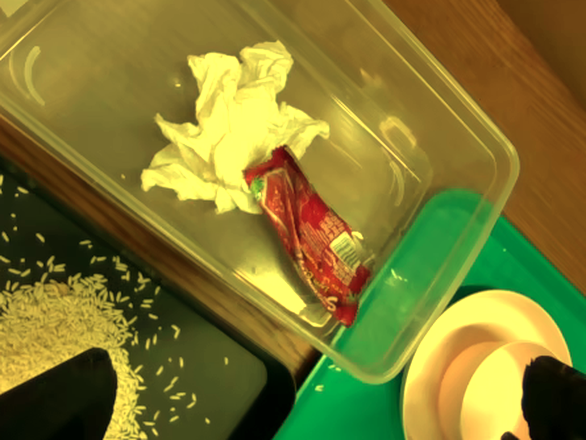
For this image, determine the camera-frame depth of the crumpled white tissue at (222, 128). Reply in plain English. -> Looking through the camera, the crumpled white tissue at (222, 128) is about 276 mm away.
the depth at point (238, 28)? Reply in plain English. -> The distance between the lens and point (238, 28) is 336 mm.
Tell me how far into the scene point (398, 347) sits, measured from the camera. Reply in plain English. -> The depth of point (398, 347) is 256 mm.
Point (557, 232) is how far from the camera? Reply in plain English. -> Point (557, 232) is at a depth of 425 mm.
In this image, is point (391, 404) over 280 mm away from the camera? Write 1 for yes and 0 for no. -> 1
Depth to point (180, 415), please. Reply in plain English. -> The estimated depth of point (180, 415) from the camera is 306 mm.
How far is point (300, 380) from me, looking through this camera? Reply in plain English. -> The distance between the lens and point (300, 380) is 334 mm.
